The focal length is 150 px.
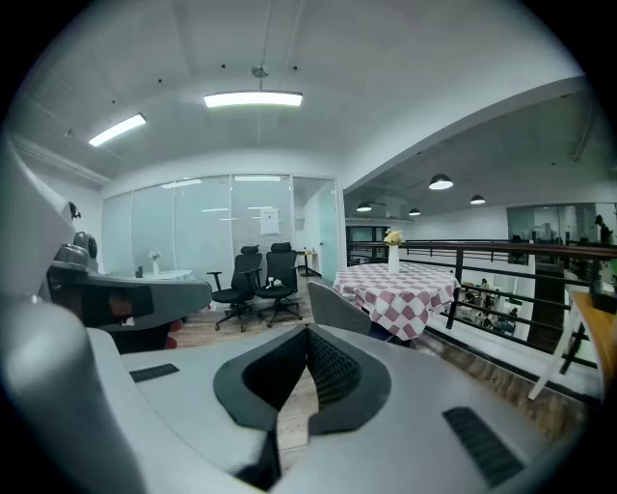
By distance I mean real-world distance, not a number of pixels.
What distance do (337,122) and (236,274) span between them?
3480 millimetres

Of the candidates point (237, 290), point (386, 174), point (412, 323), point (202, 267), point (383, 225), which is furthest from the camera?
point (383, 225)

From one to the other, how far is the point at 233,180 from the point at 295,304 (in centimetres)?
238.4

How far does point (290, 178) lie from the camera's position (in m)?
2.57

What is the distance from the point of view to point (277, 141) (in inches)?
96.60

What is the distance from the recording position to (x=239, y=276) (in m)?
2.07

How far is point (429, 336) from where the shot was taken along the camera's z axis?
1.17 metres

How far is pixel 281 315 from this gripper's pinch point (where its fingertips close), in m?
2.17

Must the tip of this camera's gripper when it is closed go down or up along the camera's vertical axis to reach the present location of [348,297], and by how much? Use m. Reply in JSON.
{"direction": "down", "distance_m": 0.263}

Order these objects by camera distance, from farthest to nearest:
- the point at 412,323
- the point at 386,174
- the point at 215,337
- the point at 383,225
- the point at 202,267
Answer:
the point at 383,225
the point at 386,174
the point at 202,267
the point at 215,337
the point at 412,323

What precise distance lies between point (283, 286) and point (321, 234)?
1984mm

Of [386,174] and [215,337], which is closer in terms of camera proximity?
[215,337]

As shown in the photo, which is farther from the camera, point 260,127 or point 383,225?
point 383,225

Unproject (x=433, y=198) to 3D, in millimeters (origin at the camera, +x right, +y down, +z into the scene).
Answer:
(5195, -2236, 4777)

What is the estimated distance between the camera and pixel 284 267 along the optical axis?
7.484ft

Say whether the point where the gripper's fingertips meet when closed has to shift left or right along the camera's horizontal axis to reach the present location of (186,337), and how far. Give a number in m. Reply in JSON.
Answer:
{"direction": "left", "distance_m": 1.509}

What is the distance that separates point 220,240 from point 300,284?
2203mm

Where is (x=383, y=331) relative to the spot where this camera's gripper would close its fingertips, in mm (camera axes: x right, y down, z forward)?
(501, 480, 730)

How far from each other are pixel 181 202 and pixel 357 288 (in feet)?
9.94

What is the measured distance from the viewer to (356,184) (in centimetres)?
261.7

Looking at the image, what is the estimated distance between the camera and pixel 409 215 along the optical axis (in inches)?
222.38

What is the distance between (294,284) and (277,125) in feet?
10.18

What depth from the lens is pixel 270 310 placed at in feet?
7.05

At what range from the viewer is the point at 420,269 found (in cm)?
113.7

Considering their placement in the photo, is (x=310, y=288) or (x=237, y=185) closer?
(x=310, y=288)

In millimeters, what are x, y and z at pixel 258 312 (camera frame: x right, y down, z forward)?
(-751, 903, 2010)

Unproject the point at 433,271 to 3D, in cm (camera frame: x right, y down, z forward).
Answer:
(107.1, 17.2, 102.3)
